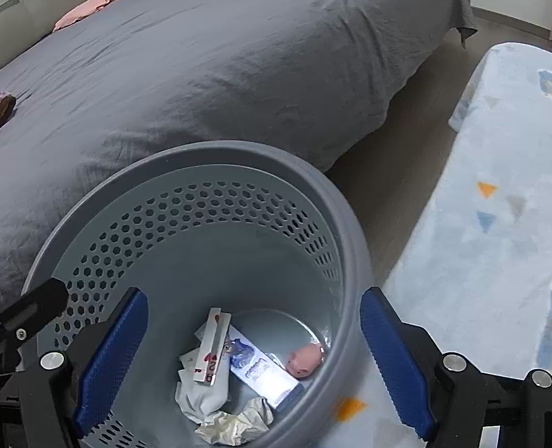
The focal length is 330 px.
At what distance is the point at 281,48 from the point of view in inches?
16.55

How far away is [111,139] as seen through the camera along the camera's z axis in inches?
12.89

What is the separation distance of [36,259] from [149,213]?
12.0 centimetres

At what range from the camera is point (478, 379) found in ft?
0.220

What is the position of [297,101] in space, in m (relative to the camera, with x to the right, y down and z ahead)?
(0.033, -0.179, 0.466)

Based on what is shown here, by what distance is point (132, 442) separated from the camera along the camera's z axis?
0.634ft

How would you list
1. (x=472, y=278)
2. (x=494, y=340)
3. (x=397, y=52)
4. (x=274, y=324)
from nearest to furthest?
(x=494, y=340) < (x=472, y=278) < (x=274, y=324) < (x=397, y=52)

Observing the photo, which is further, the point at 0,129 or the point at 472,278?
the point at 0,129

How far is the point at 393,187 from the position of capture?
0.827 metres

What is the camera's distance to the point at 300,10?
1.490 ft

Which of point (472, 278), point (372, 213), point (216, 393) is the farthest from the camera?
point (372, 213)

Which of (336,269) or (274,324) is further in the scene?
(274,324)

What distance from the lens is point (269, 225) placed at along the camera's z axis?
30.7 cm

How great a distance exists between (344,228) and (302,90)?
34.3 cm

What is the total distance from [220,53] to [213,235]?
247 mm

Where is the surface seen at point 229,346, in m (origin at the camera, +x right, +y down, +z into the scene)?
(-0.056, 0.152, 0.390)

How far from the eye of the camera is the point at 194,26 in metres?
0.491

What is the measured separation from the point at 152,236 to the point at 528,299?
327 millimetres

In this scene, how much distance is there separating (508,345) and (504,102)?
0.242 meters

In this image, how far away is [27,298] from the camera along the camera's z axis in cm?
11.6

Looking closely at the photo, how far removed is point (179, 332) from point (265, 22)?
1.512 ft

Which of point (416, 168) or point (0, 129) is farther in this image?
point (416, 168)

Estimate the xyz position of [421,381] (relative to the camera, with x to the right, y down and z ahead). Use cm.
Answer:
(3.7, 3.9, 7.1)
